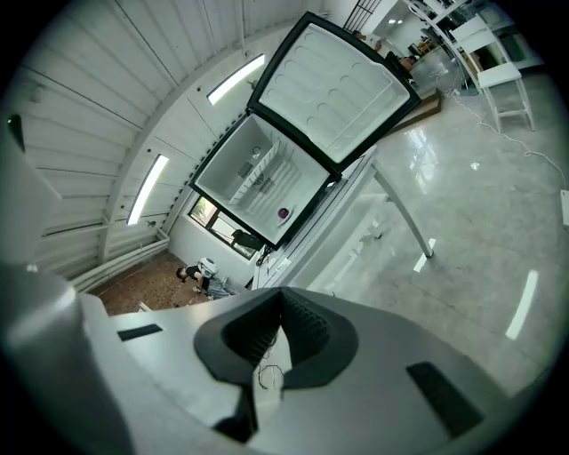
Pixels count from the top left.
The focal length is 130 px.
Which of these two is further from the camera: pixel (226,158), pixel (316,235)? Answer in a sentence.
That would be pixel (226,158).
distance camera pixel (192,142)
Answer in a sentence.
It's 2.080m away.
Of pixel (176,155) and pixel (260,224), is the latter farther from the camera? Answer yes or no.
no
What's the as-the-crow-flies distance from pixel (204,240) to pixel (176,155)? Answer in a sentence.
That's roughly 2.182m.
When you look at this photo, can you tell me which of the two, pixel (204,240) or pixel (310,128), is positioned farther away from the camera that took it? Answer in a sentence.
Pixel (204,240) is further.
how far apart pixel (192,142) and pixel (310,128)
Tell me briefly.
About 2.802m, straight-line.
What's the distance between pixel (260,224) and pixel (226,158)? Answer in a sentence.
The distance is about 0.347m.
